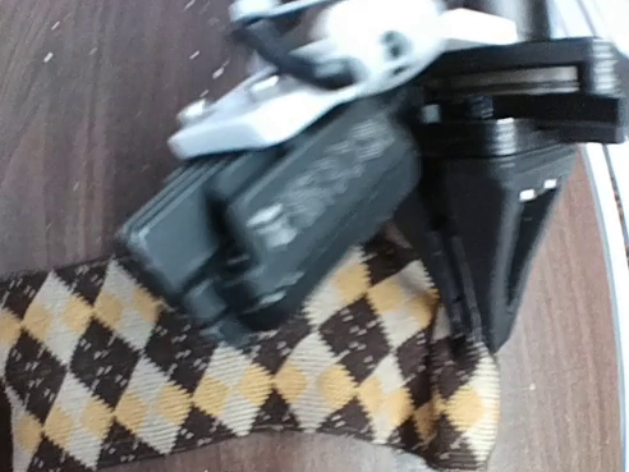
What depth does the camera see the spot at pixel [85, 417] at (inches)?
around 5.2 in
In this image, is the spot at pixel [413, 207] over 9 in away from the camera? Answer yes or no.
no
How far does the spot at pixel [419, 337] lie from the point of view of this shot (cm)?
around 15.4 cm
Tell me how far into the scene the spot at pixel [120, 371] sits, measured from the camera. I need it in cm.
around 13.8 cm
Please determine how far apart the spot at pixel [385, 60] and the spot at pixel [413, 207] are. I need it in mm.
around 69 mm
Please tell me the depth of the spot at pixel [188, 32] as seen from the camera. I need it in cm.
around 18.8 cm
